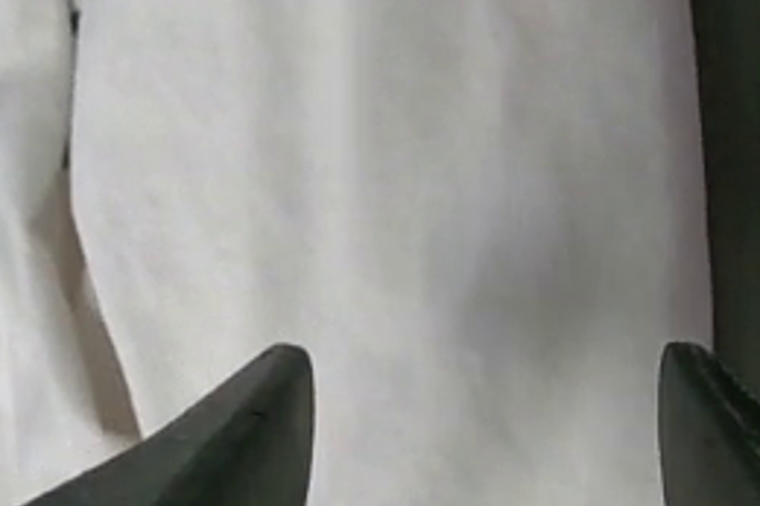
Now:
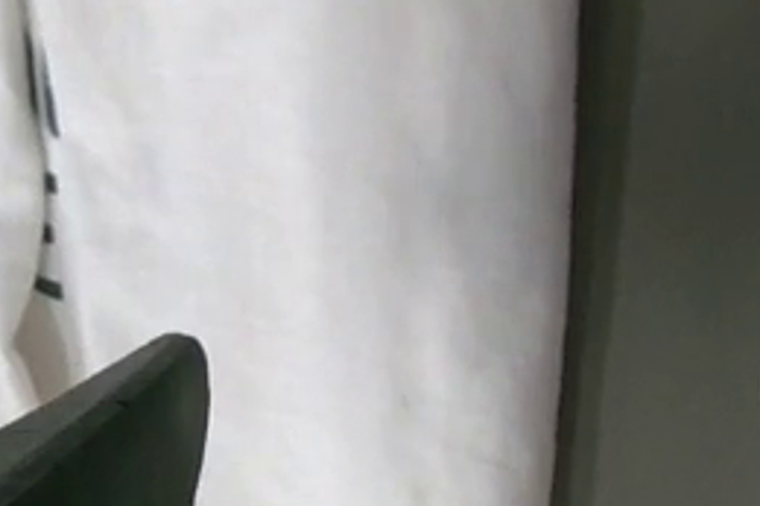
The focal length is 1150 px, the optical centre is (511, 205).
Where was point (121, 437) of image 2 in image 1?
on the gripper
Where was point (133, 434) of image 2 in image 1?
on the gripper
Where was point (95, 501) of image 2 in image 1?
on the gripper
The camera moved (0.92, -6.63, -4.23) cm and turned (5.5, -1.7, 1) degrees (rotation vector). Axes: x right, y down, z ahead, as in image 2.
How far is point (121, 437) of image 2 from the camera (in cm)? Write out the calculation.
Match in image 1: it moves with the camera, so can't triangulate
Depth by eye: about 11.5 cm
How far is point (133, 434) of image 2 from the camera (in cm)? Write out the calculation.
Match in image 1: it moves with the camera, so can't triangulate
Depth by eye: about 11.8 cm
